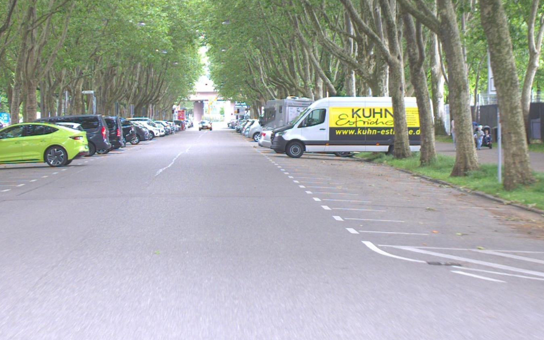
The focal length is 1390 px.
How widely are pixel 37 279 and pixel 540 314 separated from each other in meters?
4.83

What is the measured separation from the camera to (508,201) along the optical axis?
103 ft

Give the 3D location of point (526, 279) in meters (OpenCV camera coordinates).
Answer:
(2.68, 1.14, 14.75)

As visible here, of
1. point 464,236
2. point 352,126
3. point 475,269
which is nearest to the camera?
point 475,269

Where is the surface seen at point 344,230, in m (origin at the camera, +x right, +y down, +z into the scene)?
(1.10, 0.90, 20.95)

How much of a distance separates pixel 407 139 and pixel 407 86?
2.07 m

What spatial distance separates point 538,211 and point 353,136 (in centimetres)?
3006

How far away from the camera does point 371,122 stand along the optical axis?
5833cm

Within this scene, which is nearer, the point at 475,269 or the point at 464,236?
the point at 475,269

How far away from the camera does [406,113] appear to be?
2145 inches

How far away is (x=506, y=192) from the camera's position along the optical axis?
3294 cm

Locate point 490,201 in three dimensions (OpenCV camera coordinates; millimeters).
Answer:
(4862, 689, 31051)

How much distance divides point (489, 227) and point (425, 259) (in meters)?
6.52

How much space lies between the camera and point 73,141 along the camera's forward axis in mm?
48202

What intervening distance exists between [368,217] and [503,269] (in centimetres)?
792

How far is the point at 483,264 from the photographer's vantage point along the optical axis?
16.3 meters

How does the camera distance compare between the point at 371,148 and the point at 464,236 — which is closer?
the point at 464,236

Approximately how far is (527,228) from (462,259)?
259 inches

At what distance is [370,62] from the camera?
68950mm

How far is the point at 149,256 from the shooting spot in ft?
52.7

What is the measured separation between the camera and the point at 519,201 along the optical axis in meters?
30.6

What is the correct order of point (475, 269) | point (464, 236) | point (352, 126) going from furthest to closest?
1. point (352, 126)
2. point (464, 236)
3. point (475, 269)
